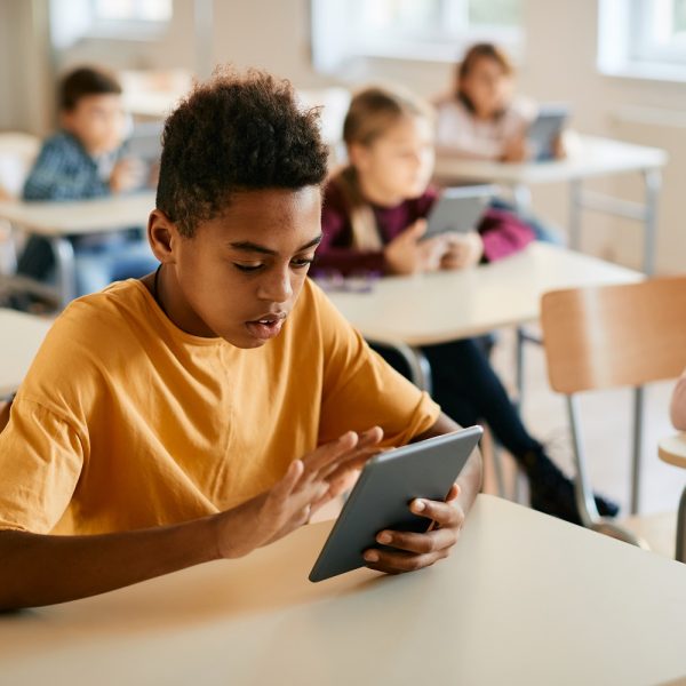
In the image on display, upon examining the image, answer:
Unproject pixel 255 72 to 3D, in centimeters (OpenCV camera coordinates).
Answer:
(-10, -30, 132)

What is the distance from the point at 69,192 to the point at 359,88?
129 centimetres

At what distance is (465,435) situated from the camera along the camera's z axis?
1.17 m

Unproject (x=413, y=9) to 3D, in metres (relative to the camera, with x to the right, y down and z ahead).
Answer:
(0.40, -1.92, 6.94)

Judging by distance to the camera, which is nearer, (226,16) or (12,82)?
(226,16)

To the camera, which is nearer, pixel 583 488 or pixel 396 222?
pixel 583 488

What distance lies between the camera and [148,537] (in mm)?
1158

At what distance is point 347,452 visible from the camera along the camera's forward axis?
113cm

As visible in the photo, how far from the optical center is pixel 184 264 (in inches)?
50.1

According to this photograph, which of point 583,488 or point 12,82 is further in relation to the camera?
point 12,82

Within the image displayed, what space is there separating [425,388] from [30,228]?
5.79 feet

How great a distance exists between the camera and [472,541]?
52.0 inches

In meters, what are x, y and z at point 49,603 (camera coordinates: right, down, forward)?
(-0.28, 0.25, 1.14)

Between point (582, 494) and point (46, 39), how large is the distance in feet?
26.1

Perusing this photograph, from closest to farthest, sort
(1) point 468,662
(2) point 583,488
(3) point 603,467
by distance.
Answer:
(1) point 468,662, (2) point 583,488, (3) point 603,467

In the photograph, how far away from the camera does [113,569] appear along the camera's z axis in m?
1.15

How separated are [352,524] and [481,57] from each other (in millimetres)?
4122

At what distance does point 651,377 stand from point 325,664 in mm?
1240

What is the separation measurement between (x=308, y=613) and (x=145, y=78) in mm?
6140

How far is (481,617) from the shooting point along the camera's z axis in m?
1.14

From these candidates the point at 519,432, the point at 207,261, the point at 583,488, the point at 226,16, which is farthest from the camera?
the point at 226,16

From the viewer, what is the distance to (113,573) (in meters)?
1.15

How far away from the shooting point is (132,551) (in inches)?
45.4
